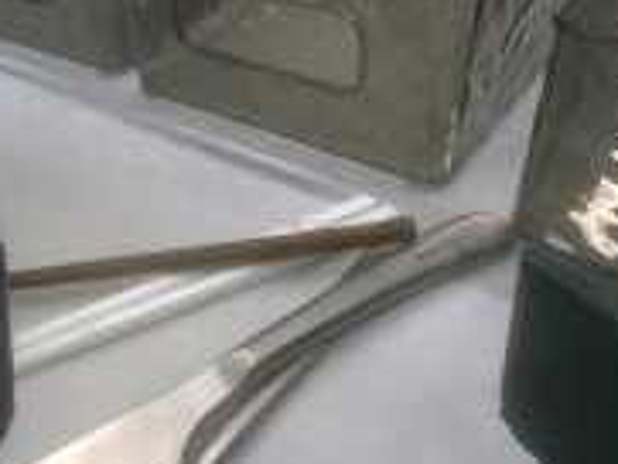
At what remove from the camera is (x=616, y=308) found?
0.288 ft

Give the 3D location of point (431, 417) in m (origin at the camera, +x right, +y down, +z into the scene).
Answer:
(0.032, 0.051, 0.210)

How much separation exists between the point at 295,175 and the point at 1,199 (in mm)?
117

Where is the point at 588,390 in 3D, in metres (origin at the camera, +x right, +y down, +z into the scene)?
(0.031, 0.018, 0.090)

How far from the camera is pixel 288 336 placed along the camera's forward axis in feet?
0.739

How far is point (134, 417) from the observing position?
20.6 cm

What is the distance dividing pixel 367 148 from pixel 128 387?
0.419ft

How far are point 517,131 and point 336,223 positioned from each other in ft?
0.293

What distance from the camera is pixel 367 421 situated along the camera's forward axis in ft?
0.683

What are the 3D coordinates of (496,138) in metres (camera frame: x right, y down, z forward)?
(0.071, -0.036, 0.304)

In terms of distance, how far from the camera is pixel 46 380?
0.217 m

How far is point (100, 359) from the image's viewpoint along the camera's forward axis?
22.3 centimetres

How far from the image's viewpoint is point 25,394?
214 mm

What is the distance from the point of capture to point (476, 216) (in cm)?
26.5

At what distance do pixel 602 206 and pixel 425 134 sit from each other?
0.063m

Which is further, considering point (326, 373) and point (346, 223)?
point (346, 223)

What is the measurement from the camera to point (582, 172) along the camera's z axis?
231 mm

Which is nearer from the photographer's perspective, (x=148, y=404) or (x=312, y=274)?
(x=148, y=404)

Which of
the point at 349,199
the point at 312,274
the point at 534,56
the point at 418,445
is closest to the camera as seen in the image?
the point at 418,445

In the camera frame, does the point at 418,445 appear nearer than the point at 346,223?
Yes

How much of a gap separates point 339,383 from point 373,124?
0.102 meters

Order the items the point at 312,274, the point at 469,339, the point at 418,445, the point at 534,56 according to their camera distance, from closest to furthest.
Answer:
the point at 418,445, the point at 469,339, the point at 312,274, the point at 534,56

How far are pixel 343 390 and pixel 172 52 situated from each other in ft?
0.549
